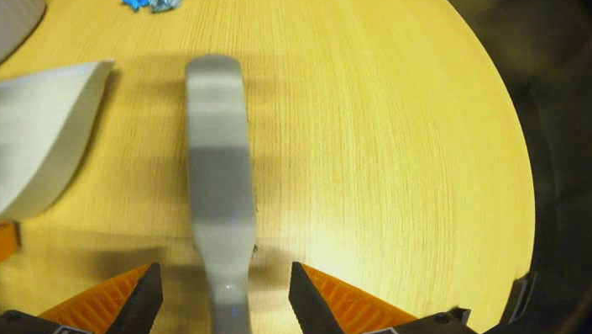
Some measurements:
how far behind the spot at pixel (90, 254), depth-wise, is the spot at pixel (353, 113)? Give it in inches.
3.1 in
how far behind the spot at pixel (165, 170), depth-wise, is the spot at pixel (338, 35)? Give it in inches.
2.9 in
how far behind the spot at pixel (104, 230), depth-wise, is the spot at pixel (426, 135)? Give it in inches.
3.3 in
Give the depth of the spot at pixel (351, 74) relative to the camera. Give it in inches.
9.4 in
